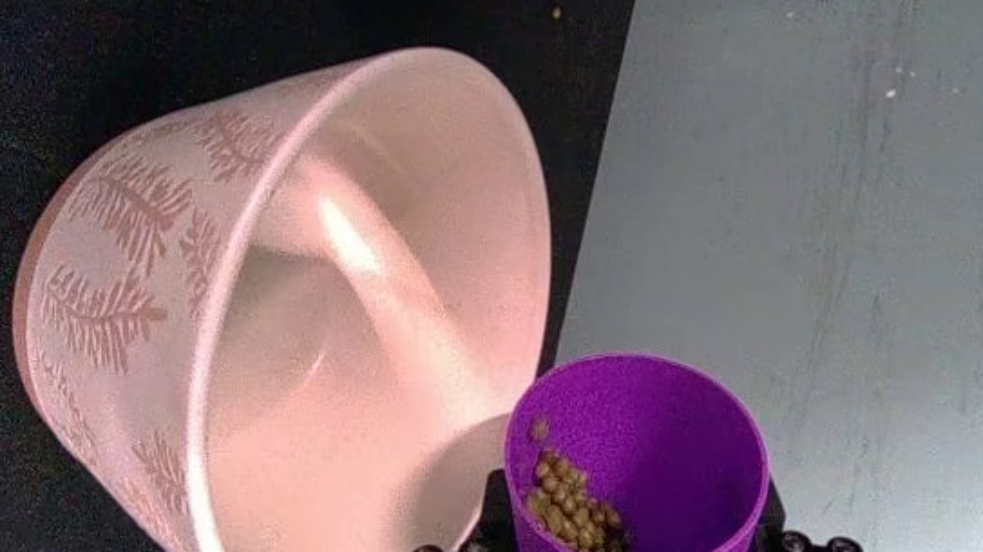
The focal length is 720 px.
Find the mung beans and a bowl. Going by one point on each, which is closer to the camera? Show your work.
Mung beans: pixel (571, 509), depth ~ 16.2 cm
Bowl: pixel (270, 341), depth ~ 21.3 cm
Compare the depths: 16.2 < 21.3
Answer: mung beans
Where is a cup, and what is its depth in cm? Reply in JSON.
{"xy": [634, 485], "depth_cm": 16.7}
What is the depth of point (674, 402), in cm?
15.9
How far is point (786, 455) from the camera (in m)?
0.676
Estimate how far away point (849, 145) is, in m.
0.736
